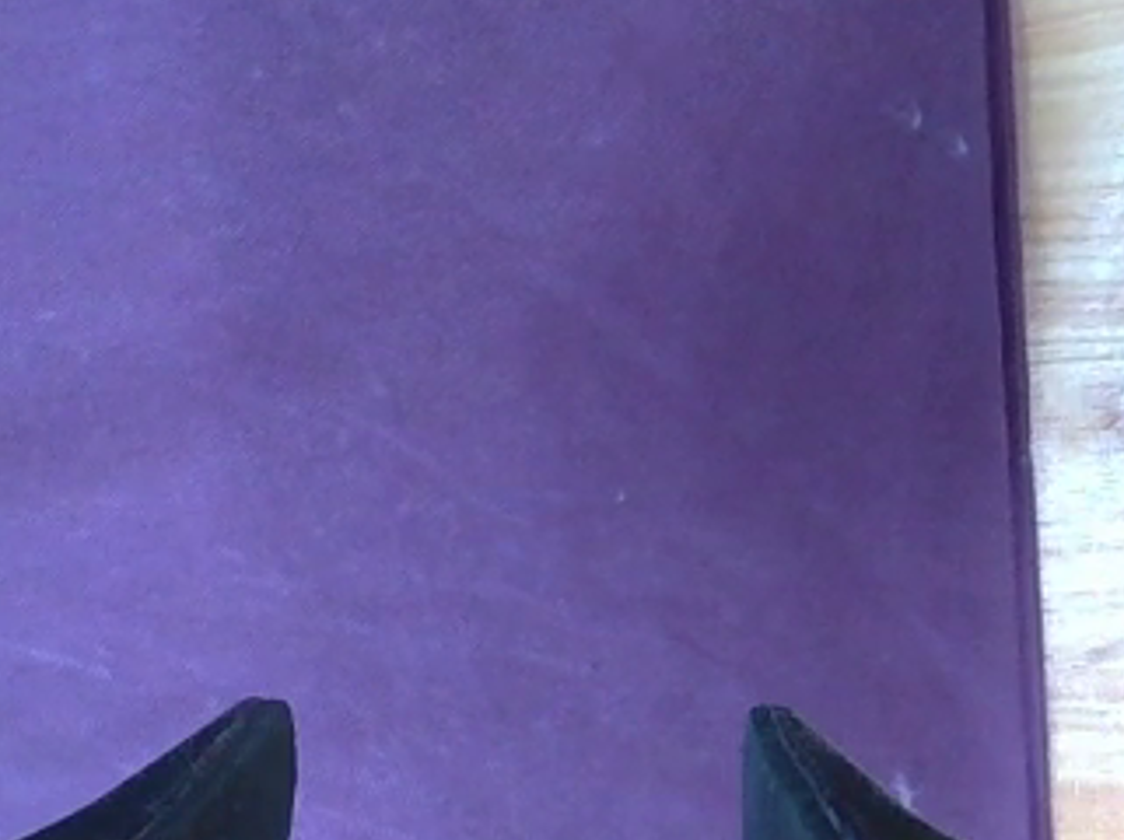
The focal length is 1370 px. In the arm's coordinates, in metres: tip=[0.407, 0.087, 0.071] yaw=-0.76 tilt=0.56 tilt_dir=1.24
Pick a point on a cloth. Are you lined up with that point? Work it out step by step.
Cloth: at (337, 257)
Going straight down, the gripper lands at: (618, 573)
Gap right in the image ≈ -0.040 m
Gap up in the image ≈ 0.043 m
Image right, in the arm's axes = (cos(yaw), sin(yaw)) = (cos(-0.76), sin(-0.76)) = (0.725, -0.689)
Image up, in the arm's axes = (-sin(yaw), cos(yaw)) = (0.689, 0.725)
Move = gap right * image right + gap up * image up = -0.040 * (0.725, -0.689) + 0.043 * (0.689, 0.725) = (0.001, 0.059) m
Target = tip + move = (0.407, 0.087) + (0.001, 0.059) = (0.408, 0.146) m
Distance to move = sqrt(0.001^2 + 0.059^2) = 0.059 m
Lined up (within 0.02 m)? 0.059 >= 0.02, so no
